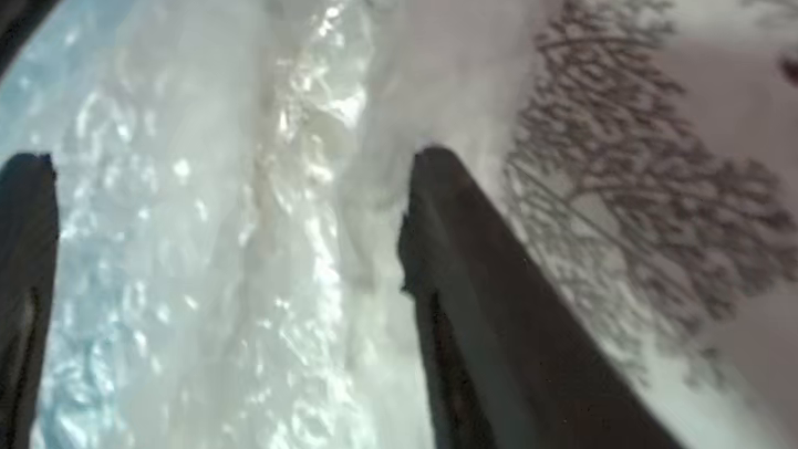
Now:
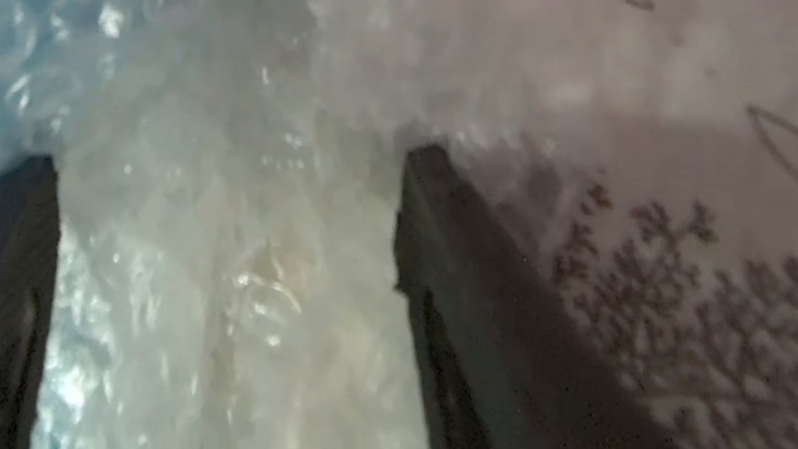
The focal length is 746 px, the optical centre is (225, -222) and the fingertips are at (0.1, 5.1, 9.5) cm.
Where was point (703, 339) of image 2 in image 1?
[541, 7]
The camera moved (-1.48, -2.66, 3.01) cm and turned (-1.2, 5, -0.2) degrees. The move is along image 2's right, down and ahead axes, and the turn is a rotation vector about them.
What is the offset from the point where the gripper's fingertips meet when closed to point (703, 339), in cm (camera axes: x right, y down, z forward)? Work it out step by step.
Same point in image 1: (541, 7)
Lens distortion: small
Without the rotation = (541, 7) rotated by (1.2, -5, 0.2) degrees = (464, -16)
Disparity in y = -16 - 339 = -355 px
Pixels from centre = -16 - (-222) = 206 px
Depth = (focal length * move down - pixels from centre * move ahead) / disparity = (746 * (-2.66) - 206 * 3.01) / (-355) = (-1984.36 - 620.06) / (-355) = -2604.42 / (-355) = 7.3 cm
Right of the camera ≈ 4.7 cm
Down from the camera ≈ 5.2 cm
Offset = (right, down, depth) - fingertips = (4.7, 5.2, 7.3) - (0.1, 5.1, 9.5) = (4.6, 0.1, -2.2) cm
Between the fingers? maybe
